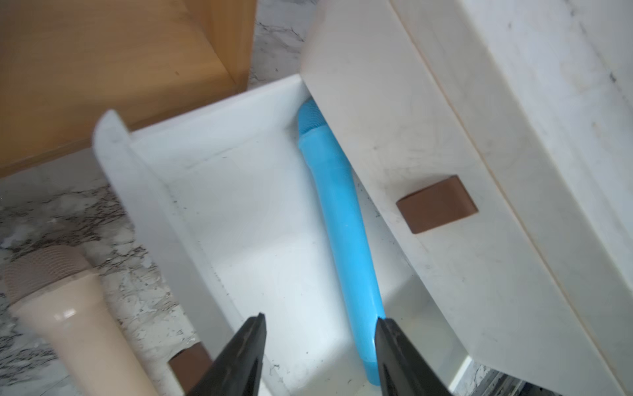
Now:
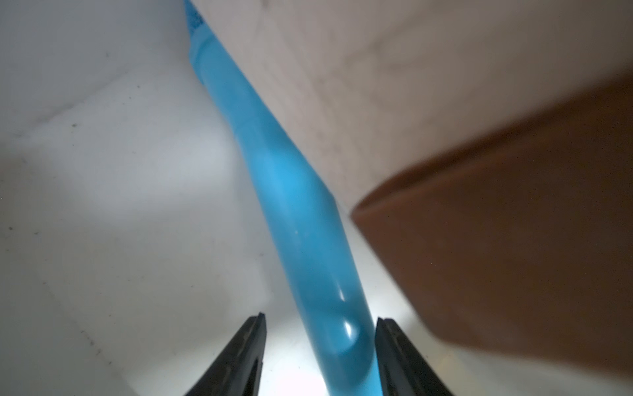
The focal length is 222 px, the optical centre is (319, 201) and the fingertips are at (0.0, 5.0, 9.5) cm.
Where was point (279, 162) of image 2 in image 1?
[338, 191]
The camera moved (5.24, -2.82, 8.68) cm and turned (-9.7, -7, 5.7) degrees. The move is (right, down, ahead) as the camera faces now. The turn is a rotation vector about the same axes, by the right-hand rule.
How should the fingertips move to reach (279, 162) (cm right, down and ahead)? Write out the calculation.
Same point in image 1: (338, 191)
Lens distortion: small
Corrected for the turn = (338, 191) rotated by (9.7, 7, -5.7) degrees = (363, 149)
Shift in x = 363 - 279 = 84 px
Pixels from centre = 363 - 319 = 44 px
Depth = (focal length * move right - pixels from centre * move ahead) / shift = (222 * 5.24 - 44 * 8.68) / 84 = (1163.28 - 381.92) / 84 = 781.36 / 84 = 9.3 cm
Right of the camera = (x - centre x) * depth / focal length = (279 - 319) * 9.3 / 222 = -1.7 cm
Down from the camera = (y - centre y) * depth / focal length = (162 - 201) * 9.3 / 222 = -1.6 cm
Offset = (right, down, depth) - fingertips = (-1.7, -1.6, 9.3) - (0.0, 5.0, 9.5) = (-1.7, -6.6, -0.2) cm
Would the fingertips close on that exact spot? no
